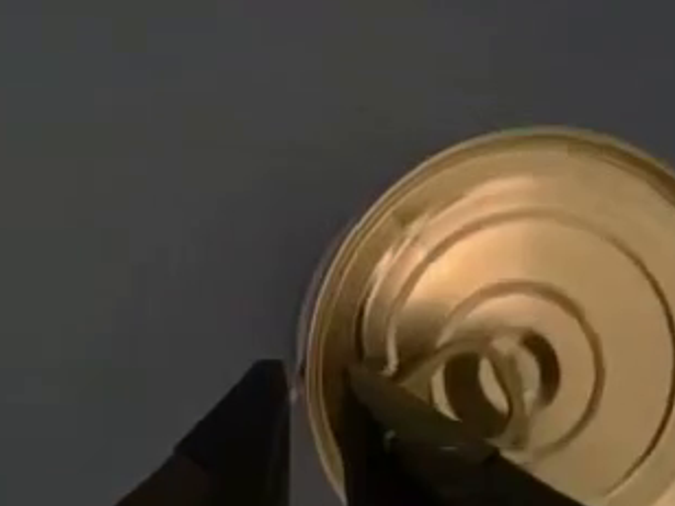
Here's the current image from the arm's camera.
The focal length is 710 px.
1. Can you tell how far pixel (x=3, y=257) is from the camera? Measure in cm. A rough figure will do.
Maybe 16cm.
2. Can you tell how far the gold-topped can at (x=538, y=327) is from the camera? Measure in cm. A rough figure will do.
Maybe 12cm.
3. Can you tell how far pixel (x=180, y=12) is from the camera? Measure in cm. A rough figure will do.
Maybe 17cm.
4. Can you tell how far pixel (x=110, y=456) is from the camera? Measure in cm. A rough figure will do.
Maybe 16cm.
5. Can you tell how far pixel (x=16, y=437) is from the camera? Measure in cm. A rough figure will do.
Maybe 16cm.
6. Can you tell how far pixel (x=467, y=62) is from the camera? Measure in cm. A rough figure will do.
Maybe 18cm.
